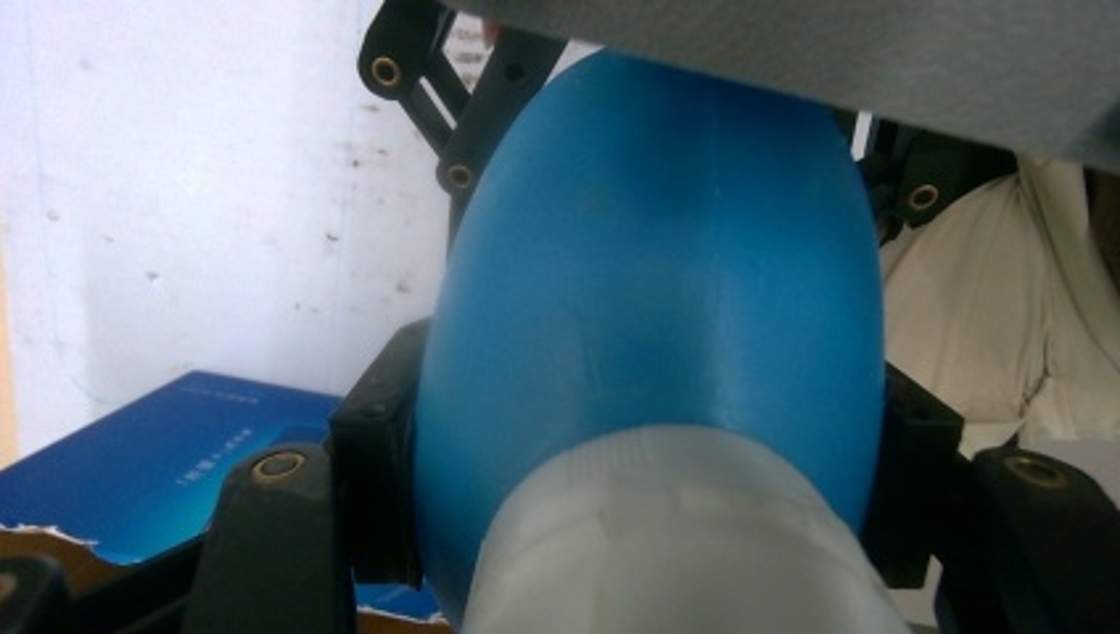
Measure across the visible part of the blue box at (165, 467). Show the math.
Real span ≈ 14.8 cm
Edges: (49, 528), (309, 393)
Apparent span = √((309 - 49)² + (528 - 393)²) = 293 px
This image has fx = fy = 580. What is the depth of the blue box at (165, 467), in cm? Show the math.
Distance = focal length · real span / apparent span = 580 · 14.8 / 293 = 29.3 cm
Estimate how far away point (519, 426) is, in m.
0.067
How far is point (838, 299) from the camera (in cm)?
6.9
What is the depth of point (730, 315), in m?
0.065
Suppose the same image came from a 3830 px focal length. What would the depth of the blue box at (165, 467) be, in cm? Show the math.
Distance = focal length · real span / apparent span = 3830 · 14.8 / 293 = 193.5 cm
